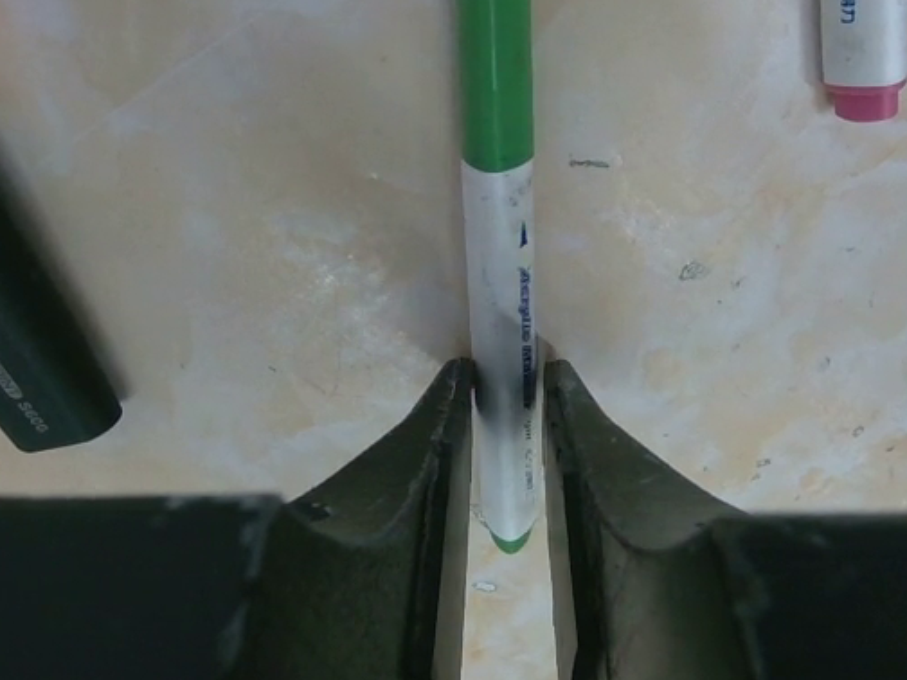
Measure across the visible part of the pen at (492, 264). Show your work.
Physical span ≈ 1.2 cm
Edge pixels: (467, 265), (532, 264)
Apparent span = √((532 − 467)² + (265 − 264)²) = 65 px
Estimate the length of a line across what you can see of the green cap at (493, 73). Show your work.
Physical span ≈ 1.2 cm
Edge pixels: (460, 74), (532, 73)
Apparent span = √((532 − 460)² + (74 − 73)²) = 72 px
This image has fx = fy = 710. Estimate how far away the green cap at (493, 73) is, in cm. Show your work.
Depth = focal length × physical span ÷ apparent span = 710 × 1.2 ÷ 72 = 11.8 cm
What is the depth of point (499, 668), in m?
0.200
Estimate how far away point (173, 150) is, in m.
0.128
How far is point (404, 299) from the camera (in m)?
0.143
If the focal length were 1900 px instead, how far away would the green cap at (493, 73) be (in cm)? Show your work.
Depth = focal length × physical span ÷ apparent span = 1900 × 1.2 ÷ 72 = 31.7 cm
